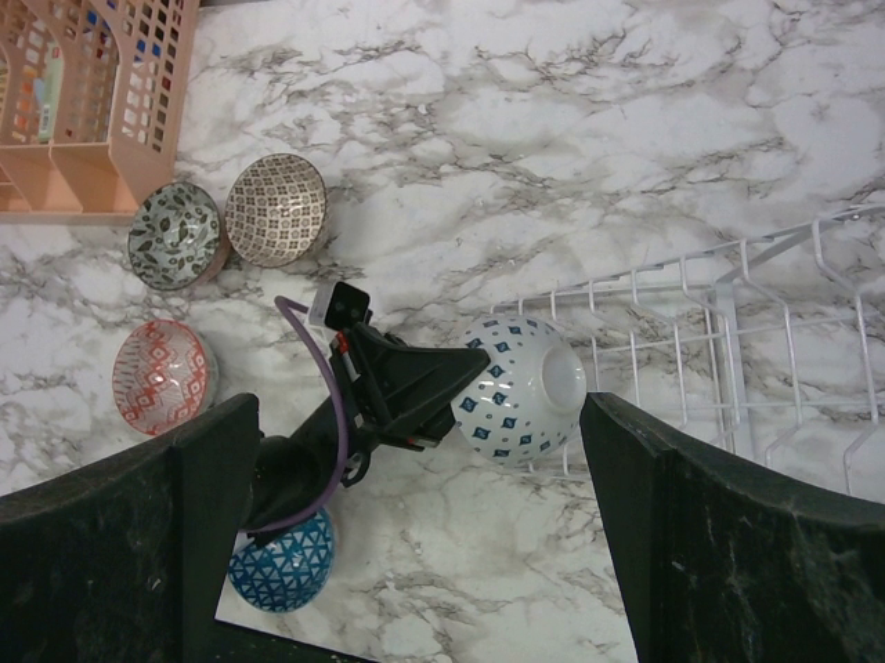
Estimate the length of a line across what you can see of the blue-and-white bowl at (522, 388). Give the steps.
True size ≈ 10.9 cm
Opposite edges: (510, 466), (530, 317)
Size in the image = sqrt((530 - 510)^2 + (466 - 317)^2) = 150 px
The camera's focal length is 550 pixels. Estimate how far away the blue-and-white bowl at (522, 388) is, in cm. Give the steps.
Depth = focal length * true size / size in the image = 550 * 10.9 / 150 = 40.0 cm
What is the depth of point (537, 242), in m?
0.52
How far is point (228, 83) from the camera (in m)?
0.64
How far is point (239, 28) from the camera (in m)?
0.65
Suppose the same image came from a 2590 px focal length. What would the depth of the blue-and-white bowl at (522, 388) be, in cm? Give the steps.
Depth = focal length * true size / size in the image = 2590 * 10.9 / 150 = 188.2 cm
